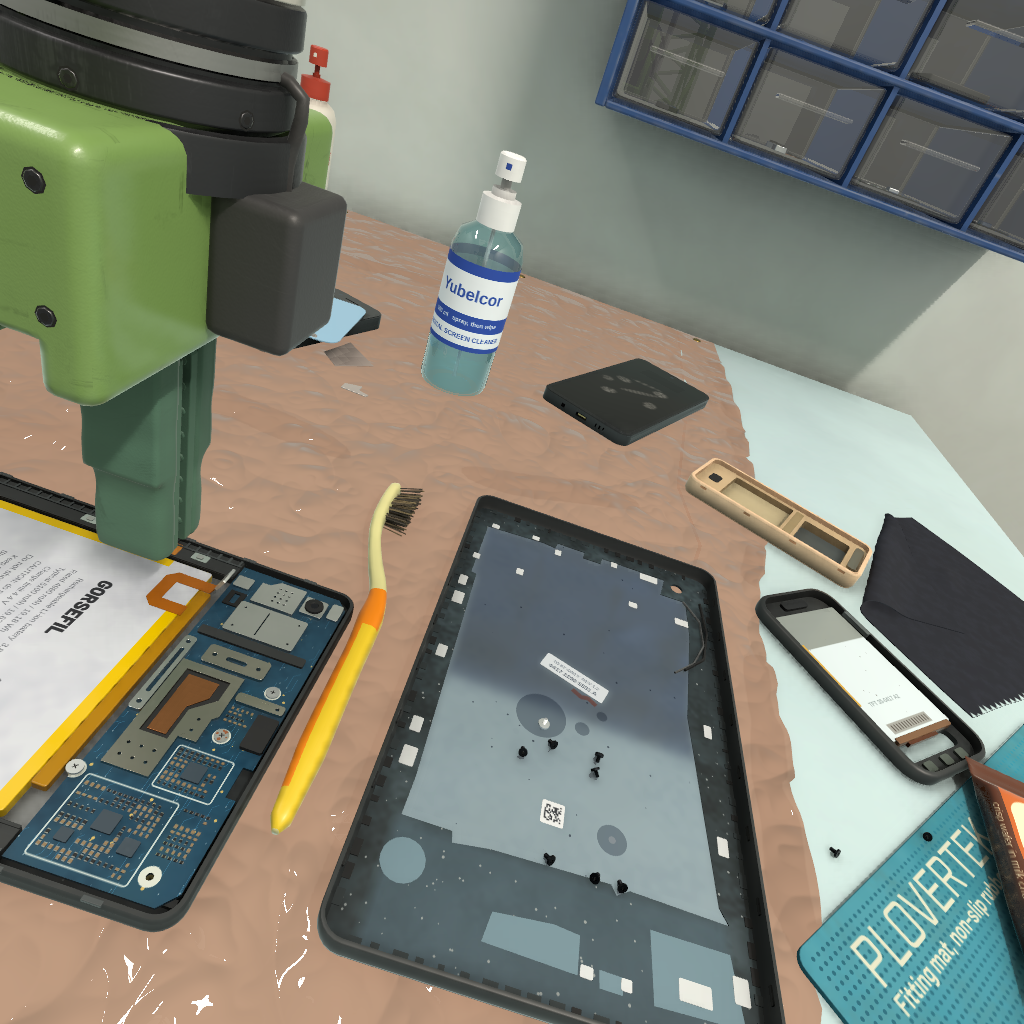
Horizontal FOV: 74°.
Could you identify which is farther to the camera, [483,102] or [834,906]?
[483,102]

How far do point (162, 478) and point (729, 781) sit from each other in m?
0.217

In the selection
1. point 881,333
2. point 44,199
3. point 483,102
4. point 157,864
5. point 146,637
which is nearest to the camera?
point 44,199

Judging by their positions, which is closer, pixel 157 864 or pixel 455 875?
pixel 157 864

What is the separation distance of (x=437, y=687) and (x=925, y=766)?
207mm

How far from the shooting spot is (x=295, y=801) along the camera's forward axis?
0.617 feet

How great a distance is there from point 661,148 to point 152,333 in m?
0.645

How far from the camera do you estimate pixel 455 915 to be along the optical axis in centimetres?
18.4

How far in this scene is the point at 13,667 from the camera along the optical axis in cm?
19.9

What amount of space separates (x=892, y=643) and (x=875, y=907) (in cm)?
16.7

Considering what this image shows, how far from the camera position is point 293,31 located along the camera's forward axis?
0.483 feet

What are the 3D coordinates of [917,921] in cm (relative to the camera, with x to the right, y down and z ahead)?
(13.4, 13.5, 22.5)

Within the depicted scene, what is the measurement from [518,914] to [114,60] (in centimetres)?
21.9

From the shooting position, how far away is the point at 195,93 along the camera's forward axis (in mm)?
136

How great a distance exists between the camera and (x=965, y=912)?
0.765 feet

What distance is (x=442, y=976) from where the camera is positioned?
0.165m

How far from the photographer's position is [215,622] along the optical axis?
234 millimetres

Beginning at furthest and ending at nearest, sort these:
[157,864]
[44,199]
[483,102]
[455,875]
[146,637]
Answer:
[483,102] → [146,637] → [455,875] → [157,864] → [44,199]

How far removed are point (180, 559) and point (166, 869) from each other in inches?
4.49

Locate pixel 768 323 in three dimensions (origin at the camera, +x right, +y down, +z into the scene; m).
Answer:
(0.276, -0.202, 0.732)

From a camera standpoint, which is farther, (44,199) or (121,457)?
(121,457)

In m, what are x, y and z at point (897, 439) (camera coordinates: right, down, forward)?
(0.363, -0.068, 0.642)

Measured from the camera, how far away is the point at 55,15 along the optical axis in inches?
4.91
